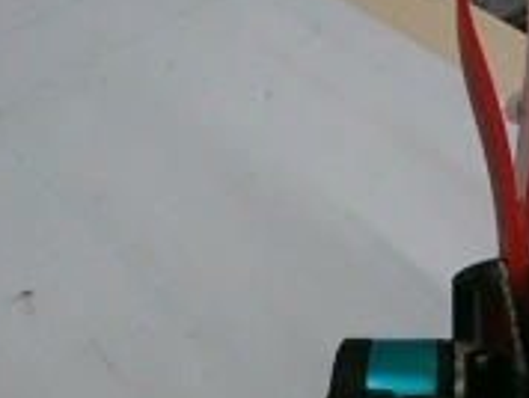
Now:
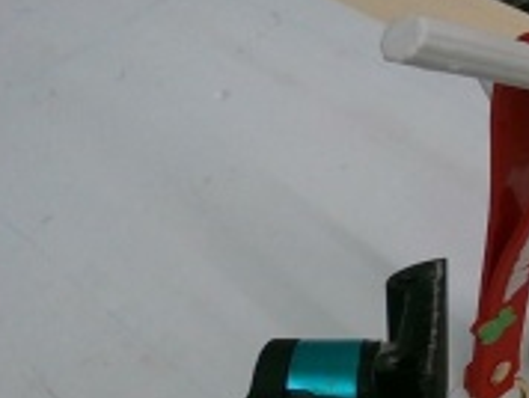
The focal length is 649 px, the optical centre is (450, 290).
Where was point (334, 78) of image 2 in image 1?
[370, 91]
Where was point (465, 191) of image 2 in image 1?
[486, 206]
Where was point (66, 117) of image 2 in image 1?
[117, 103]
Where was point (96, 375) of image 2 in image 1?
[145, 345]
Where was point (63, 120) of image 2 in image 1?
[114, 105]
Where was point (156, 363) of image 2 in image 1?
[201, 339]
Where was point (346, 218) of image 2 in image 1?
[377, 221]
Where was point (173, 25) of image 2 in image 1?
[220, 25]
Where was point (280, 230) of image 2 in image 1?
[317, 227]
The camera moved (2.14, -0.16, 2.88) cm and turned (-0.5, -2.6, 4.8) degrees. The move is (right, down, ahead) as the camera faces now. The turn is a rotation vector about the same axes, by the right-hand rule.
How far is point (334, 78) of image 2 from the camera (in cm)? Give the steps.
Same point in image 1: (370, 91)
Lens distortion: small
With the camera's turn undone = (370, 91) rotated by (0.5, 2.6, -4.8) degrees = (383, 92)
Disparity in x = 383 - 334 = 49 px
Pixels from centre = 383 - 450 = -67 px
Depth = (focal length × move right - pixels from centre × move ahead) / disparity = (649 × 2.14 - (-67) × 2.88) / 49 = (1388.86 - (-192.96)) / 49 = 1581.82 / 49 = 32.3 cm
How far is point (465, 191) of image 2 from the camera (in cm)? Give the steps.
Same point in image 1: (486, 206)
Lens distortion: small
With the camera's turn undone = (486, 206) rotated by (0.5, 2.6, -4.8) degrees = (508, 196)
Disparity in x = 508 - 465 = 43 px
Pixels from centre = 508 - 450 = 58 px
Depth = (focal length × move right - pixels from centre × move ahead) / disparity = (649 × 2.14 - 58 × 2.88) / 43 = (1388.86 - 167.04) / 43 = 1221.82 / 43 = 28.4 cm
